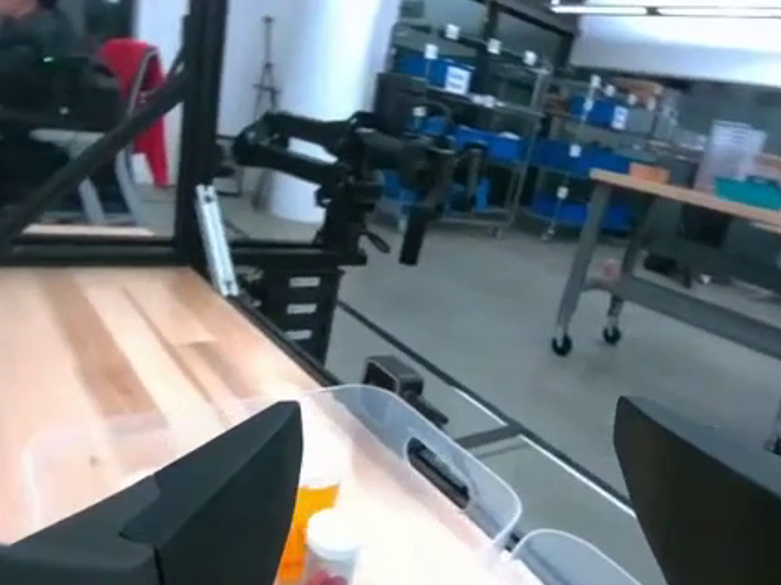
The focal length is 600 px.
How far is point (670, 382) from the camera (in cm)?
334.3
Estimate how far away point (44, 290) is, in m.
0.614
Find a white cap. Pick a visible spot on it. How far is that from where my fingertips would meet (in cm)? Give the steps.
Where the fingertips would meet: at (456, 425), depth ~ 11.0 cm
White cap: at (332, 536), depth ~ 27.6 cm
Ahead = object depth - fingertip depth = 27.6 - 11.0 = 16.6 cm
Right of the fingertips ~ -4.2 cm
Down from the fingertips ~ 8.1 cm
Total distance = sqrt(ahead**2 + right**2 + down**2) = sqrt(16.6**2 + (-4.2)**2 + 8.1**2) = 18.9 cm
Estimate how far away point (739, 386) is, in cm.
346.6
